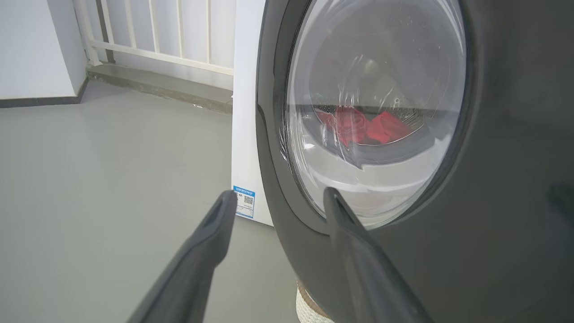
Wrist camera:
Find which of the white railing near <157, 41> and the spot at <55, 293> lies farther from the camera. the white railing near <157, 41>
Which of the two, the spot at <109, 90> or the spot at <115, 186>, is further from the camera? the spot at <109, 90>
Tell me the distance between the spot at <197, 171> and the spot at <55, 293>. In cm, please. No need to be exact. 47cm
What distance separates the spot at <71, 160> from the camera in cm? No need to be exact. 72cm
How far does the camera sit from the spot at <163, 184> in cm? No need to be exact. 70cm
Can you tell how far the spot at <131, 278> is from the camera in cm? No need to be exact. 45cm
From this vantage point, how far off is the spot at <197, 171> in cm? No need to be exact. 79cm
